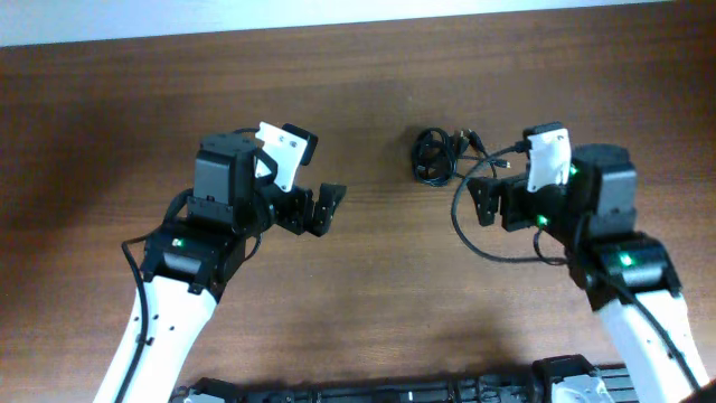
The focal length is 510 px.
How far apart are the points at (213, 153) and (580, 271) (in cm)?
38.8
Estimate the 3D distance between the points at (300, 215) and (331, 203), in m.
0.042
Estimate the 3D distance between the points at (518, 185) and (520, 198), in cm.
1.8
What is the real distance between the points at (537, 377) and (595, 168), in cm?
33.6
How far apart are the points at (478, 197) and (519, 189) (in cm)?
7.7
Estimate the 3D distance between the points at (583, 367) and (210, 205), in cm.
53.5
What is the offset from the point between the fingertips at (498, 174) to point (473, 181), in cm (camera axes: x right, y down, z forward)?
-4.4, 1.3, -3.9
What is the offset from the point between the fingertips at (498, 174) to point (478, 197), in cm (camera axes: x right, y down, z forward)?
-3.8, 3.4, -3.8
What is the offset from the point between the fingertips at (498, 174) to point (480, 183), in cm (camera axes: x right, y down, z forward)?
-4.4, 1.6, -7.7
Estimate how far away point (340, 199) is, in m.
0.693
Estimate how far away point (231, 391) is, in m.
0.697
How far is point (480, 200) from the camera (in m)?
0.696
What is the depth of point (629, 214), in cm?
52.9
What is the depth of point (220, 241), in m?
0.497
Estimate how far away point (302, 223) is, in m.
0.633
